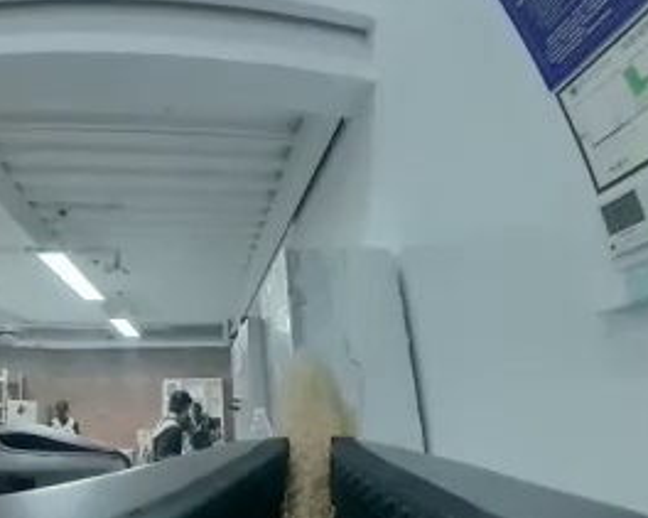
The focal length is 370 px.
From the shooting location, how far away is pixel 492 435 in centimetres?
76.7

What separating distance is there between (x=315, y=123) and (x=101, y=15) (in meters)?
1.059

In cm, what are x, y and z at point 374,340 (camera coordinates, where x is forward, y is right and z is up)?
(104.6, 14.5, -23.2)

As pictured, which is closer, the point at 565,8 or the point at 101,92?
the point at 565,8

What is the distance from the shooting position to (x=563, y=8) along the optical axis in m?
0.553

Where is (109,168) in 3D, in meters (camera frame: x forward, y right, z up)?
(2.012, -1.295, 0.551)

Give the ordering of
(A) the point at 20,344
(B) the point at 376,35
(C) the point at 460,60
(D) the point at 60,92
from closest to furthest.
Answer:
(C) the point at 460,60, (D) the point at 60,92, (B) the point at 376,35, (A) the point at 20,344

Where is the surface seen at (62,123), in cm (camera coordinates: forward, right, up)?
(160.5, -134.3, 70.0)

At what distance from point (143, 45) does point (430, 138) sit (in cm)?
102.5

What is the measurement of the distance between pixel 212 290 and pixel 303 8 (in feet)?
11.181

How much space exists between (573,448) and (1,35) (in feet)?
6.675

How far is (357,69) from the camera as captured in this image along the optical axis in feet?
4.484

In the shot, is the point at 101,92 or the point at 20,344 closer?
the point at 101,92

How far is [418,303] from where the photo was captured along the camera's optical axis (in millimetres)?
1081

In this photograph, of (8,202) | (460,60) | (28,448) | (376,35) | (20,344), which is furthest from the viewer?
(20,344)

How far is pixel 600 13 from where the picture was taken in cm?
48.3

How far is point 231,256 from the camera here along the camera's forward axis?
3.443 m

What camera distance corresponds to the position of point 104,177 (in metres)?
2.090

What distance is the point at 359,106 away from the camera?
1.506 meters

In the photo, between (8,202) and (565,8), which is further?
(8,202)

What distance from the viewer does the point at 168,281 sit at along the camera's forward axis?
3.759m

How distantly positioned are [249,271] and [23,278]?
2455 mm

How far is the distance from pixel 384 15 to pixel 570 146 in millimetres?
1070
